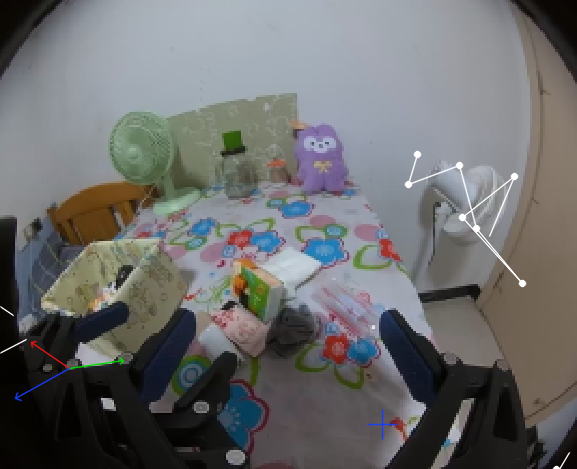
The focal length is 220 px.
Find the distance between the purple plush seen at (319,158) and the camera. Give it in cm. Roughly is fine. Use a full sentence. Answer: The purple plush seen at (319,158) appears at a camera distance of 55 cm.
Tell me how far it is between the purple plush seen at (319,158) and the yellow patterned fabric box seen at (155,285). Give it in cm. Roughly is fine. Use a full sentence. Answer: The actual distance between the purple plush seen at (319,158) and the yellow patterned fabric box seen at (155,285) is close to 49 cm.
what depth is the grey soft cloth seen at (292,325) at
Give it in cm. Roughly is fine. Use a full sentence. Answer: Along the camera's viewing axis, the grey soft cloth seen at (292,325) is 20 cm out.
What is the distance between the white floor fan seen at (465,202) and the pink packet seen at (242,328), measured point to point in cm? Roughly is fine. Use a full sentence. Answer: The white floor fan seen at (465,202) and the pink packet seen at (242,328) sit about 69 cm from each other.
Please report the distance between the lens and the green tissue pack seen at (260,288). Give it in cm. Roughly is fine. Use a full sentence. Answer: The green tissue pack seen at (260,288) is at a depth of 25 cm.
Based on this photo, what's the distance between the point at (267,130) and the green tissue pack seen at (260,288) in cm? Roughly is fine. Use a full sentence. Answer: Taking depth into account, the point at (267,130) and the green tissue pack seen at (260,288) are 56 cm apart.
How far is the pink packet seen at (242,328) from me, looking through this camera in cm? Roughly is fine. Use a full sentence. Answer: From the look of it, the pink packet seen at (242,328) is 25 cm from the camera.
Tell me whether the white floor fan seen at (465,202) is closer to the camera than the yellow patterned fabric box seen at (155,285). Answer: nope
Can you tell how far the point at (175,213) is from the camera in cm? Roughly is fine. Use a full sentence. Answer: In camera coordinates, the point at (175,213) has a depth of 59 cm.
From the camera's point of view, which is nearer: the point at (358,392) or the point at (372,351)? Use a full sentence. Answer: Checking the point at (358,392) against the point at (372,351), the one with less depth is the point at (358,392).
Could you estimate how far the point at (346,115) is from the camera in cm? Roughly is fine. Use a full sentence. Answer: The distance from the camera to the point at (346,115) comes out to 58 cm.
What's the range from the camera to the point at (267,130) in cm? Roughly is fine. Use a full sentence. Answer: Along the camera's viewing axis, the point at (267,130) is 63 cm out.
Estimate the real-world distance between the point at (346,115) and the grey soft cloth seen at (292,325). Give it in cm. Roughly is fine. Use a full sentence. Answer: The direct distance between the point at (346,115) and the grey soft cloth seen at (292,325) works out to 64 cm.
